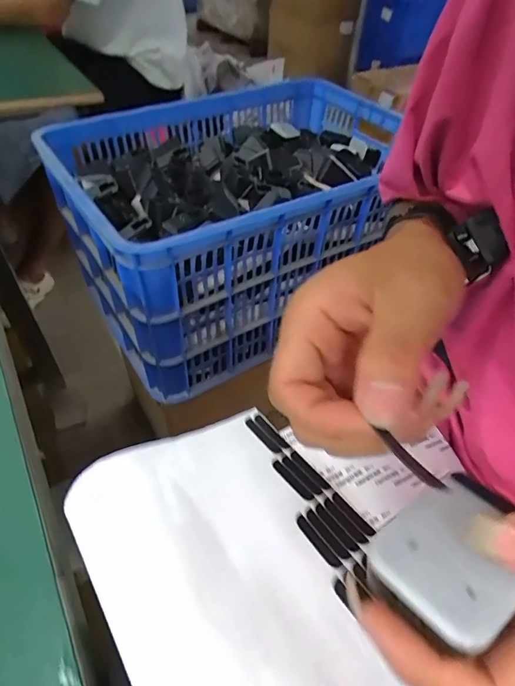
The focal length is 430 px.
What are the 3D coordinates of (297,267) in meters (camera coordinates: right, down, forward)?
(0.061, -0.115, 0.653)

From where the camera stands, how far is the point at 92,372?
3.774ft

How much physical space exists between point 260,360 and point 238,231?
281 mm

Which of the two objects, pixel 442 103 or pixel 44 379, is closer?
pixel 442 103

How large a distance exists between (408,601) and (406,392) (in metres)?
0.07

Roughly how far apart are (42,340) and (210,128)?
2.188 feet

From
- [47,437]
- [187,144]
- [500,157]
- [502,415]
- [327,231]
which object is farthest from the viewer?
[47,437]

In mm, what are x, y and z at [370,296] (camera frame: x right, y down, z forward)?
(49, -20, 183)

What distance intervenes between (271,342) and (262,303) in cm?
9.4

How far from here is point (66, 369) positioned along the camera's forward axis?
1114 mm

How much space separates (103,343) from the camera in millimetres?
1167

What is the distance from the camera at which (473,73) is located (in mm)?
259

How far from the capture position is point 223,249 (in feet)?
1.79

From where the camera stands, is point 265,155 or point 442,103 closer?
point 442,103

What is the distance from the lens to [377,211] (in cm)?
67.6

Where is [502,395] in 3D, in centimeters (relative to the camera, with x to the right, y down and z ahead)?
(17.7, 3.8, 30.9)

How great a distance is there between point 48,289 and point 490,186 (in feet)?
4.53

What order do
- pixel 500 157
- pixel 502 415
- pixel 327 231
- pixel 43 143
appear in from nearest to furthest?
pixel 500 157
pixel 502 415
pixel 327 231
pixel 43 143

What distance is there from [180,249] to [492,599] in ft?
1.43

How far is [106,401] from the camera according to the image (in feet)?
3.78

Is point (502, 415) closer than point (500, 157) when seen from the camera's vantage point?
No

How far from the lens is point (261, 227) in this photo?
0.55 meters

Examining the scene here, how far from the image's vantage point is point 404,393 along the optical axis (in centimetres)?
15.7
